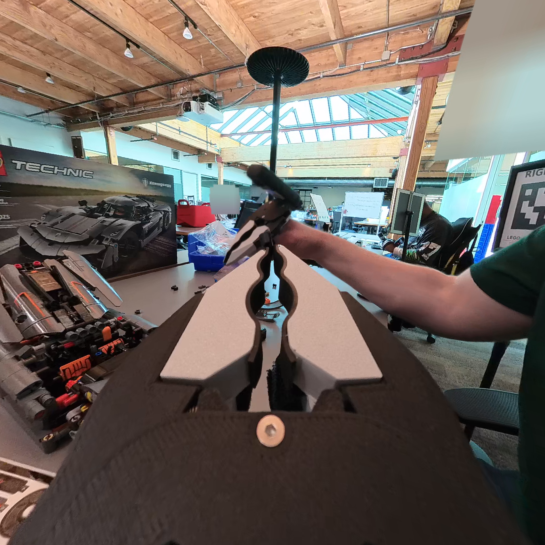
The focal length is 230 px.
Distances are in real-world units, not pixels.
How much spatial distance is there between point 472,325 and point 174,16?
4813 mm

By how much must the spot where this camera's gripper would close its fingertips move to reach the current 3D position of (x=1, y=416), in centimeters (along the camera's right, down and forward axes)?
(-23.2, 13.8, 4.4)

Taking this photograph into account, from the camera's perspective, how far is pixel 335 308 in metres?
0.087

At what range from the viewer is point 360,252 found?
0.426 meters

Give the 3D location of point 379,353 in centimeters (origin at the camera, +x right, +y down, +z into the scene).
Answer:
(3.3, 2.5, 7.0)

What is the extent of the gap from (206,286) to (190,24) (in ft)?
15.065

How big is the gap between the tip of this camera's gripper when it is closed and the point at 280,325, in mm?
248

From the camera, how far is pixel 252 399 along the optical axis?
0.229 m

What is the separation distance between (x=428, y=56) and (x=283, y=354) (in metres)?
4.668

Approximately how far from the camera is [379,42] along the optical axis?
332.2 cm

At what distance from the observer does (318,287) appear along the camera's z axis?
3.85 inches

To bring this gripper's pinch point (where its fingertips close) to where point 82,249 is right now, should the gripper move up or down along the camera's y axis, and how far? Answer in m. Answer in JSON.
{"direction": "up", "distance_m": 0.035}

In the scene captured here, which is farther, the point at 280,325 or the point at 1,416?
the point at 280,325

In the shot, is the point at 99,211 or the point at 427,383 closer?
the point at 427,383

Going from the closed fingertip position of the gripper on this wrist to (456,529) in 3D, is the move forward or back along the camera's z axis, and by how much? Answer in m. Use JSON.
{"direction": "back", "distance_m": 0.114}

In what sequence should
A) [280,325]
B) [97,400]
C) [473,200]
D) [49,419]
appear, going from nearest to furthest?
1. [97,400]
2. [49,419]
3. [280,325]
4. [473,200]

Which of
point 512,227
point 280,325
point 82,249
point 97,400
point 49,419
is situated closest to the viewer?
point 97,400

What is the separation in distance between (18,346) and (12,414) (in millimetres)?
60

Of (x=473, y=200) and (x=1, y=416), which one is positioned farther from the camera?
(x=473, y=200)

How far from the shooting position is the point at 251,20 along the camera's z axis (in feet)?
10.276

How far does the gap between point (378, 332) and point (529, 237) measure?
39.6cm

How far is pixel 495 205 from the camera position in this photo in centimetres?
402.0

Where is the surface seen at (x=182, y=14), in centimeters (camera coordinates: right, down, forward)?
(-117.9, -339.3, 300.2)

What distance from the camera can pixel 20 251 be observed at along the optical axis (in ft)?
1.359

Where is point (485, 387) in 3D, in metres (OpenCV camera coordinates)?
(0.861, 0.464, 0.925)

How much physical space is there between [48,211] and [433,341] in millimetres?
2408

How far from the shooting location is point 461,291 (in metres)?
0.359
